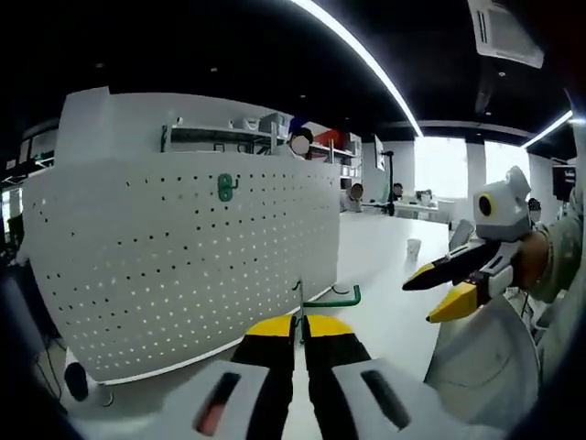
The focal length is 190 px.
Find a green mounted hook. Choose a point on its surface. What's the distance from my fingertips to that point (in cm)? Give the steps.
Where the fingertips would meet: pixel (292, 299), depth ≈ 12.4 cm
Green mounted hook: pixel (226, 185), depth ≈ 29.2 cm
Forward = object depth - fingertip depth = 29.2 - 12.4 = 16.8 cm
Right of the fingertips ≈ -10.8 cm
Down from the fingertips ≈ -11.2 cm
Straight-line distance = √(forward² + right² + down²) = √(16.8² + (-10.8)² + (-11.2)²) = 22.9 cm
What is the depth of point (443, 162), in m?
4.092
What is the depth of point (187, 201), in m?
0.250
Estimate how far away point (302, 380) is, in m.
0.253
